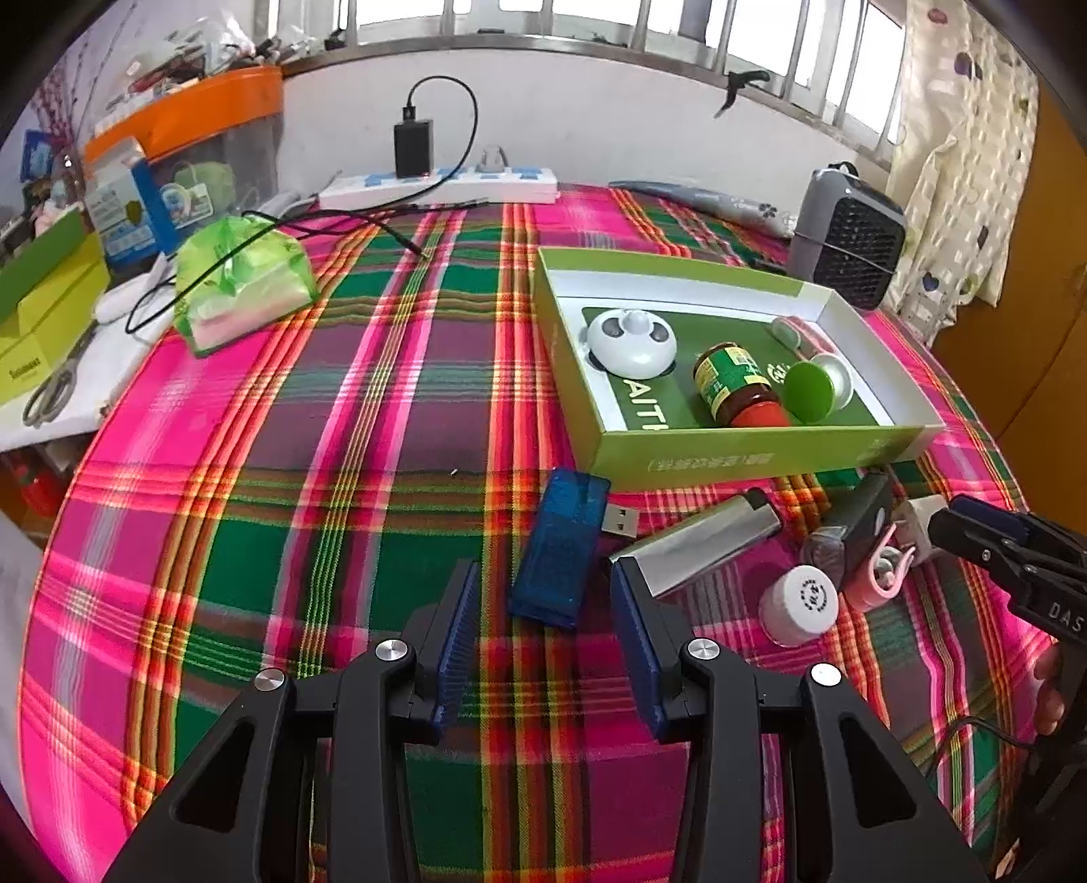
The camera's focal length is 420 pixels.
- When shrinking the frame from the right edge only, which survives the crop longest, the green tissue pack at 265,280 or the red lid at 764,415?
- the green tissue pack
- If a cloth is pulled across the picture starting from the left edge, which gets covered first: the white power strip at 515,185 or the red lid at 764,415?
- the white power strip
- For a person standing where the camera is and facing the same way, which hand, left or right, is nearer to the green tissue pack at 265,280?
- left
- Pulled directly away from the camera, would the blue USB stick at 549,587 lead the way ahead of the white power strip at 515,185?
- no
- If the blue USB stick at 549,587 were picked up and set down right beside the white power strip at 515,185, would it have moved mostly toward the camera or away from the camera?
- away from the camera
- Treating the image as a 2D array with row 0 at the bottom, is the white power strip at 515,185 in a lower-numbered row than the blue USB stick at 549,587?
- no
